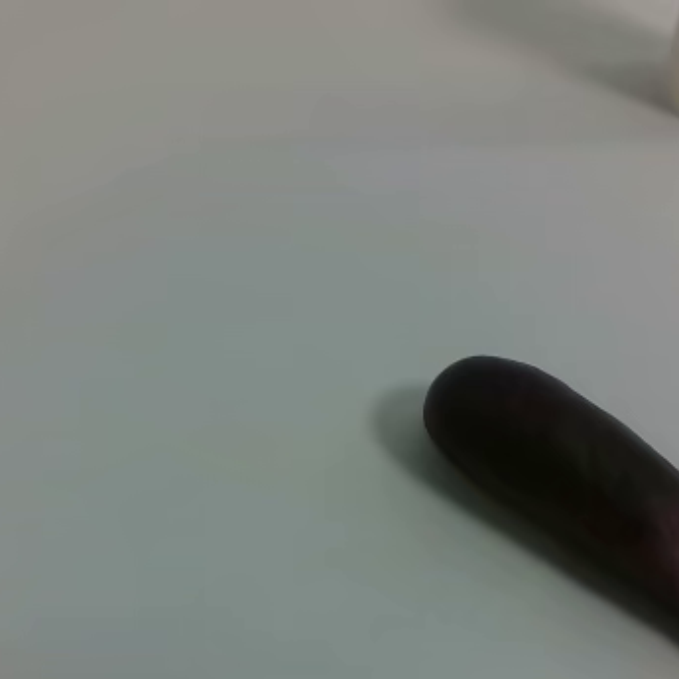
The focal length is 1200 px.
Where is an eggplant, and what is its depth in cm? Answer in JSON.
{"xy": [514, 428], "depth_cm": 39.3}
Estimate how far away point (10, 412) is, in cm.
43.4
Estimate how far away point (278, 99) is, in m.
0.526
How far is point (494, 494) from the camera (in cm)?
40.5
